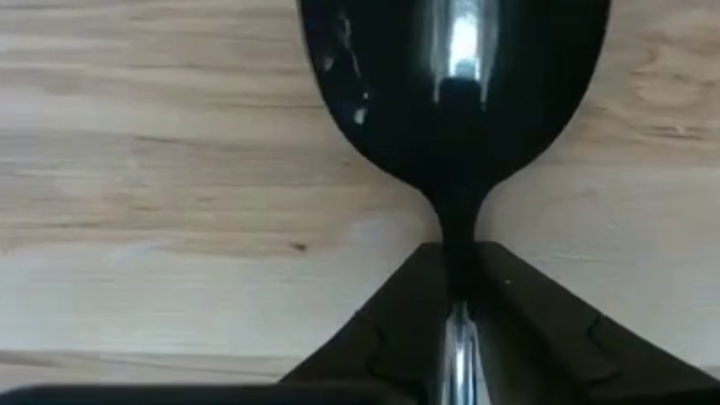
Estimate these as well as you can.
- Can you measure the point at (412, 95) to the point at (717, 361)? Use metres.
= 0.085
- Please report the distance between the lens and the black glossy spoon near (453, 6). Use metres.
= 0.085
- What is the depth separation between the point at (521, 50) and the point at (166, 187), the farther of the two? Use metres.
= 0.027
